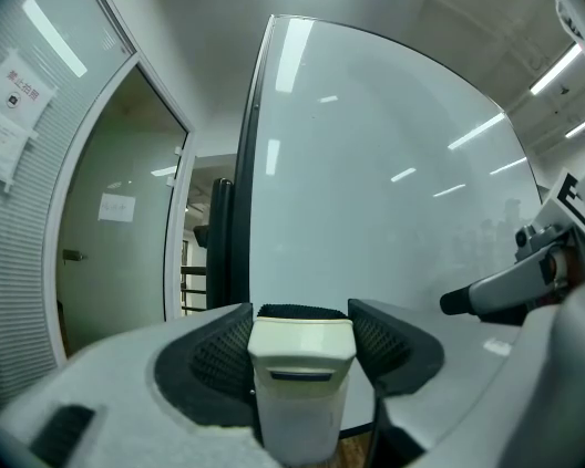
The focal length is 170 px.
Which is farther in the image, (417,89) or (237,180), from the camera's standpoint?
(417,89)

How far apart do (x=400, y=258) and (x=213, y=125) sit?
82.44 inches

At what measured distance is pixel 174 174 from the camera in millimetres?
1303

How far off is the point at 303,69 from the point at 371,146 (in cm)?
18.2

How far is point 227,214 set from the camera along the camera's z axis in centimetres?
15.4

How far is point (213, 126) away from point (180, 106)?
0.47 metres

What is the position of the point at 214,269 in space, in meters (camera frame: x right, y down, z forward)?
(-0.070, 0.032, 0.142)

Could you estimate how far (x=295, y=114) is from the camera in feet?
0.61

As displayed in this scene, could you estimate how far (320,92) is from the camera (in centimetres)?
19.9

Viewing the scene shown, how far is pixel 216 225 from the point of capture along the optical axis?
148mm

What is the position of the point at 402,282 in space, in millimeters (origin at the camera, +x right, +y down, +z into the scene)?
(128, 58, 171)

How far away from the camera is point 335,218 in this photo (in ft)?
0.57

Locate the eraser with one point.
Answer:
(300, 408)

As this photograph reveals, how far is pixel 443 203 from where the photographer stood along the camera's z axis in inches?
7.63

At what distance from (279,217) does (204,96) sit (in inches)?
82.72

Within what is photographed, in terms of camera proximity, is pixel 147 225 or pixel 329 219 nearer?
pixel 329 219

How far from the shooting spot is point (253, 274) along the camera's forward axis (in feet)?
0.51

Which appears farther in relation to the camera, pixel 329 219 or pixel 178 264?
pixel 178 264
